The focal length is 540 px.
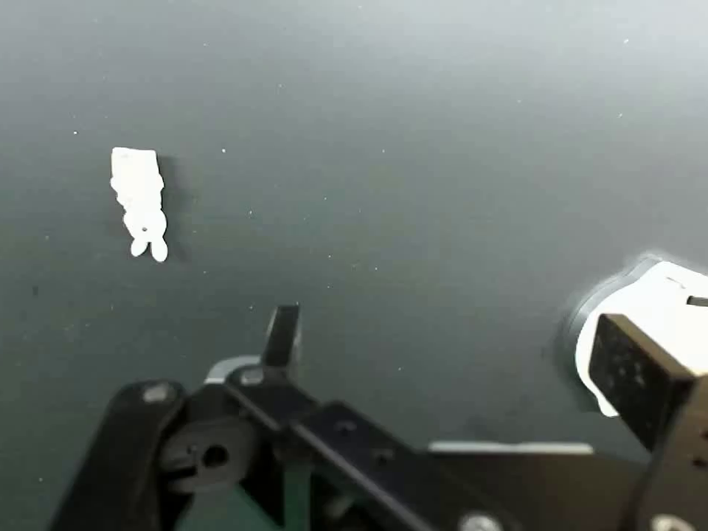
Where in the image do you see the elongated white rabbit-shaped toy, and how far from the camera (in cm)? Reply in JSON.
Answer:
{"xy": [139, 199], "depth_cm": 45.2}

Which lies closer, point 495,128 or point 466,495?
point 466,495

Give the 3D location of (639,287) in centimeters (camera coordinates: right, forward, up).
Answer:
(30.6, 58.4, -2.4)

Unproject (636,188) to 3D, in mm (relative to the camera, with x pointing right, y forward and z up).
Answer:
(293, 565, 80)

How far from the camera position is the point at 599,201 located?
1.843 ft

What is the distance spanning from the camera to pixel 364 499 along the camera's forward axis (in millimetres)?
79

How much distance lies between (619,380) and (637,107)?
0.479 m

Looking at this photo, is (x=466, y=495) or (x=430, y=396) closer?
(x=466, y=495)

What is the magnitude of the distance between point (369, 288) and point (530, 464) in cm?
45.3

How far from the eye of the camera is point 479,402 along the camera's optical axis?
24.32 inches

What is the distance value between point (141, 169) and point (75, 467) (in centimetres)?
32.5

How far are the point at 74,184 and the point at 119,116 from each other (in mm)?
71

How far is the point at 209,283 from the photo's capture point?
1.687ft

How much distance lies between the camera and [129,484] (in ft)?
0.274

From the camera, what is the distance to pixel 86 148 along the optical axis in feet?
1.496

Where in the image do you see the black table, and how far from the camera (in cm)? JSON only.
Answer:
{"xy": [389, 184], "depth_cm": 51.5}

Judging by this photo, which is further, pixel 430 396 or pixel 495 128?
pixel 430 396

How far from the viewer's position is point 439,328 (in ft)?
1.891

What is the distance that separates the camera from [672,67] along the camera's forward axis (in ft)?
1.737
